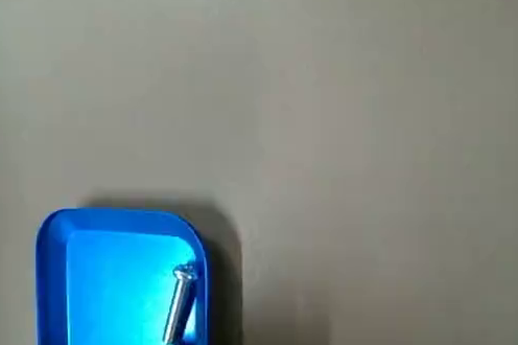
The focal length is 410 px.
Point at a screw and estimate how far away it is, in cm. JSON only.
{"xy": [185, 272], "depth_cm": 15.4}
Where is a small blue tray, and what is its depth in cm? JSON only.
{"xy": [106, 261], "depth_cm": 17.6}
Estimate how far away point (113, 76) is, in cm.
17.5
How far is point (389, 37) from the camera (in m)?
0.125
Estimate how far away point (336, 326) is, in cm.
13.9
